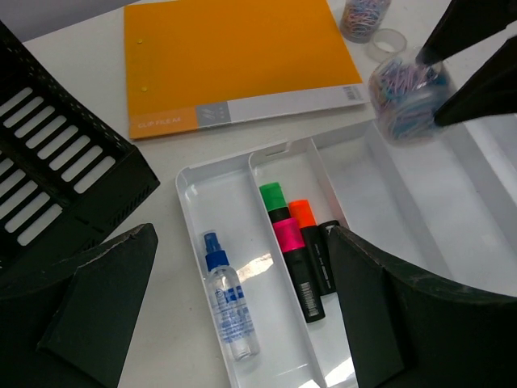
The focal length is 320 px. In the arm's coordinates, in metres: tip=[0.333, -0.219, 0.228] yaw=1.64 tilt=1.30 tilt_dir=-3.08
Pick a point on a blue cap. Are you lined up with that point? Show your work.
Blue cap: pixel (216, 256)
Spot straight below the gripper: (242, 289)
Error right in the image ≈ -0.028 m
Error up in the image ≈ 0.031 m
Image right, in the arm's axes = (cos(yaw), sin(yaw)) = (cos(1.64), sin(1.64)) = (-0.069, 0.998)
Image up, in the arm's axes = (-sin(yaw), cos(yaw)) = (-0.998, -0.069)
Move = error right × image right + error up × image up = -0.028 × (-0.069, 0.998) + 0.031 × (-0.998, -0.069) = (-0.029, -0.030) m
Goal = tip + move = (0.333, -0.219) + (-0.029, -0.030) = (0.304, -0.249) m
Distance to move = √((-0.029)² + (-0.030)²) = 0.042 m
Lined up (within 0.02 m)? 0.042 ≥ 0.02, so no
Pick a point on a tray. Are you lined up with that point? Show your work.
Tray: pixel (433, 204)
Spot straight below the gripper: (242, 289)
Error right in the image ≈ 0.226 m
Error up in the image ≈ 0.101 m
Image right, in the arm's axes = (cos(yaw), sin(yaw)) = (cos(1.64), sin(1.64)) = (-0.069, 0.998)
Image up, in the arm's axes = (-sin(yaw), cos(yaw)) = (-0.998, -0.069)
Move = error right × image right + error up × image up = 0.226 × (-0.069, 0.998) + 0.101 × (-0.998, -0.069) = (-0.116, 0.219) m
Goal = tip + move = (0.333, -0.219) + (-0.116, 0.219) = (0.217, 0.000) m
Distance to move = √((-0.116)² + 0.219²) = 0.248 m
Lined up (within 0.02 m)? 0.248 ≥ 0.02, so no
